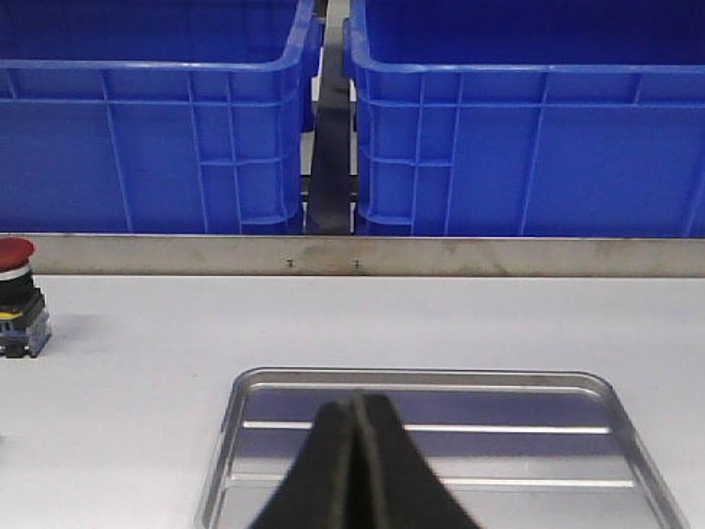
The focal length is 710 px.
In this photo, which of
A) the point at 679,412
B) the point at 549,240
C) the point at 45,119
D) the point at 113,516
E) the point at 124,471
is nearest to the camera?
the point at 113,516

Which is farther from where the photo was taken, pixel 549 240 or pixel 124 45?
pixel 124 45

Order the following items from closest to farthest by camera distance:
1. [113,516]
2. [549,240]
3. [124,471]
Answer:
[113,516] < [124,471] < [549,240]

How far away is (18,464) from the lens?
39.4 cm

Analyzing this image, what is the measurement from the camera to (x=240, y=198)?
1.928ft

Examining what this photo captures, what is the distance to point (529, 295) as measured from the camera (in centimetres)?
57.7

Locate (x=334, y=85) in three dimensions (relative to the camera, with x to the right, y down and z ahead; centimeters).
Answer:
(-2.4, -23.3, 92.6)

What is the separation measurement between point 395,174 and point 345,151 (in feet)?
0.599

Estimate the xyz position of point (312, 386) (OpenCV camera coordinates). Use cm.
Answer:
(-2.6, 7.9, 45.9)

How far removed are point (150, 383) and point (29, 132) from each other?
0.771 ft

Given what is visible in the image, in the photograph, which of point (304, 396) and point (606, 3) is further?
point (606, 3)

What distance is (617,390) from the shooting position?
46.3 centimetres

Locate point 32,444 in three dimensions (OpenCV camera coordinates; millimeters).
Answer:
(-184, 103, 410)

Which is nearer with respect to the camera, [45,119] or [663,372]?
[663,372]

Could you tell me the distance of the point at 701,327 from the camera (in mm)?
533

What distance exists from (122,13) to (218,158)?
338mm

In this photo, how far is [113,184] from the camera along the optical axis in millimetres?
580

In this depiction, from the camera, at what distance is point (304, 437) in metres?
0.413

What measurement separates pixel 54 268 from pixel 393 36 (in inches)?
17.93

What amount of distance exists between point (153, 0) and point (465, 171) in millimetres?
439

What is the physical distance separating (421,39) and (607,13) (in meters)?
0.206

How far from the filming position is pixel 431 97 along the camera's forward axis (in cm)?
53.8

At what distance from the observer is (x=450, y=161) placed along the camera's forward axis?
1.865ft
